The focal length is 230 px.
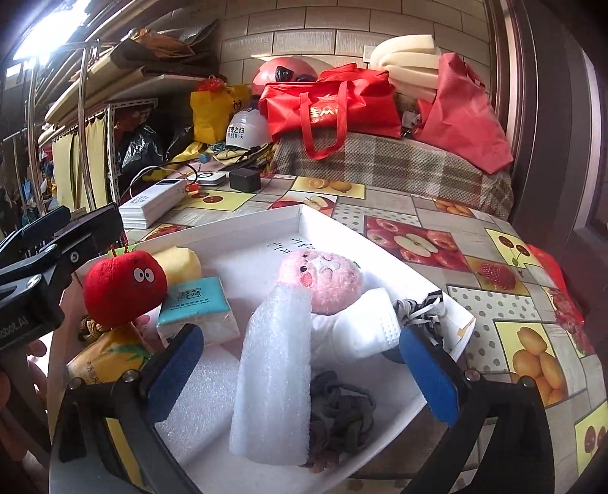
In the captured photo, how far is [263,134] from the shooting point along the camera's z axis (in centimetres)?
73.4

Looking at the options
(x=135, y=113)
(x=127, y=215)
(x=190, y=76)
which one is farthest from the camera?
(x=135, y=113)

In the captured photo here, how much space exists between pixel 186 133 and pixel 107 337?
90.0cm

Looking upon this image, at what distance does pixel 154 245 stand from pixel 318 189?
35.3cm

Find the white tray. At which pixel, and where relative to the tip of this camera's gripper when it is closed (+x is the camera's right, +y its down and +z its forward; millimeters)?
[243,228], offset (-70, -72, 143)

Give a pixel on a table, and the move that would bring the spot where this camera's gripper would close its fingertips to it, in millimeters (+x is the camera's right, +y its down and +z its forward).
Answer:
(475, 243), offset (304, -62, 199)

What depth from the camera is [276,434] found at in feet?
0.233

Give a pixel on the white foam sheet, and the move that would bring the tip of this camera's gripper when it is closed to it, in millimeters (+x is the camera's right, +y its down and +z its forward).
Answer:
(273, 376), offset (-13, 14, -39)

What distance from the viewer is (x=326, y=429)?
0.092 metres

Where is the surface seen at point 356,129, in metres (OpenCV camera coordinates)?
(0.150, -0.349, 0.558)

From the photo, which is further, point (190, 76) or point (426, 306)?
point (190, 76)

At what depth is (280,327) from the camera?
0.350ft

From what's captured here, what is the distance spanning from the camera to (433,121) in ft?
1.599

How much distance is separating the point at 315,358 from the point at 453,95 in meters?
0.691

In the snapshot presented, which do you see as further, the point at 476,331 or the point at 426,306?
the point at 476,331

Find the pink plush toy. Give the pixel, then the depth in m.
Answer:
[323, 279], 0.181 m

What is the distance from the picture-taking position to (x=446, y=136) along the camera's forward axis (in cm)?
48.0

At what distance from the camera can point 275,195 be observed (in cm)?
45.6

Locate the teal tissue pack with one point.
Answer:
(193, 300)

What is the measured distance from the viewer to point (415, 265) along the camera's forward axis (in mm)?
271

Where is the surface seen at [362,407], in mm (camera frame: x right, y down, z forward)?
(34, 82, 107)

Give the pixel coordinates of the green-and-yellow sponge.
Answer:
[182,260]

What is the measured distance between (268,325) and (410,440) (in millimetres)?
125
